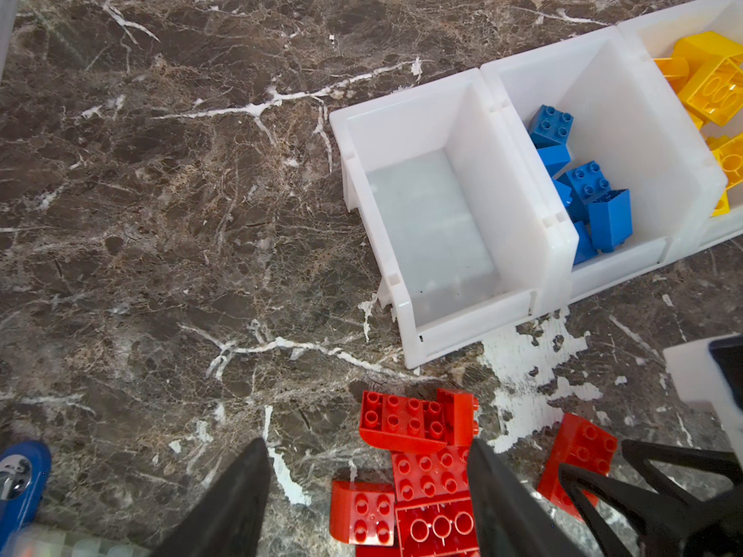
To center the blue lego near x=549, y=128 on the tool axis, the gripper moves 16.9 cm to the right and 7.3 cm up.
With the gripper as reference, the blue brick near x=555, y=155 sits to the right.
With respect to the gripper tips, the lateral displacement of the yellow brick near x=737, y=152 is 30.7 cm to the right.
